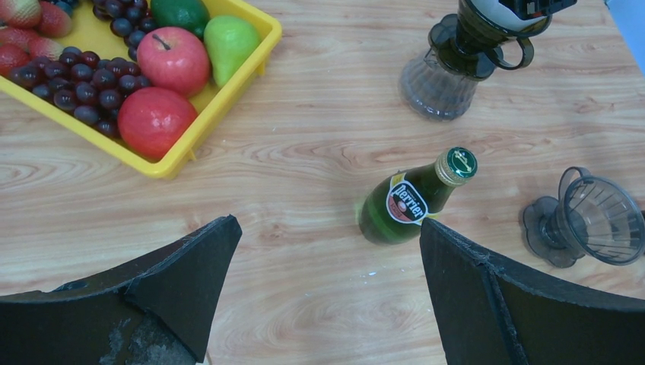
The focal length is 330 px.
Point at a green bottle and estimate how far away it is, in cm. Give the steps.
Position in the image: (408, 198)
Edge pixels: (397, 174), (437, 213)
Apparent size = √((437 - 397)² + (213 - 174)²) = 56 px
Actual size ≈ 5.0 cm
Distance = focal length × actual size / apparent size = 330 × 5.0 / 56 = 29.5 cm
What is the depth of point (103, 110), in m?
0.336
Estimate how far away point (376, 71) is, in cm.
49.1
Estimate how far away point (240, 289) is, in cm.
35.6
